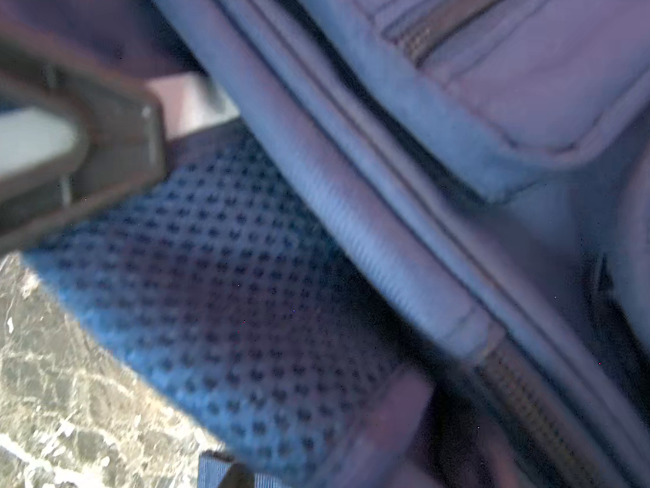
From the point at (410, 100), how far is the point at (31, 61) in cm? 6.2 cm
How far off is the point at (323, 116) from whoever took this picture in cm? 7.4 cm
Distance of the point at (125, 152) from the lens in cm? 6.6 cm
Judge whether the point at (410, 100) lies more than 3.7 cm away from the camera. yes
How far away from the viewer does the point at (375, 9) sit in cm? 7.8 cm
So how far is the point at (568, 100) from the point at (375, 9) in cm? 4.3 cm
